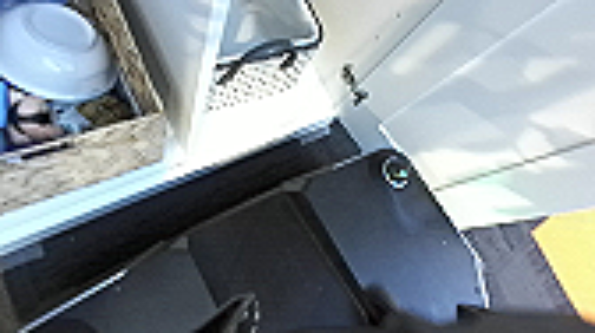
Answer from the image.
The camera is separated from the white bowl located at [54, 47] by 48 cm.
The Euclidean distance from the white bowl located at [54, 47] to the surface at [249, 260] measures 44 cm.
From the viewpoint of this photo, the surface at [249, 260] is 48 cm away.
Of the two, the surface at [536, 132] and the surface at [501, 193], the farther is the surface at [501, 193].
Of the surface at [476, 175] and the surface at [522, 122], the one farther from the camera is the surface at [476, 175].
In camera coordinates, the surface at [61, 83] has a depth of 49 cm.
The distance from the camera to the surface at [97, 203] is 56 cm.
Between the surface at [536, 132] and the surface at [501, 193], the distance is 14 cm.
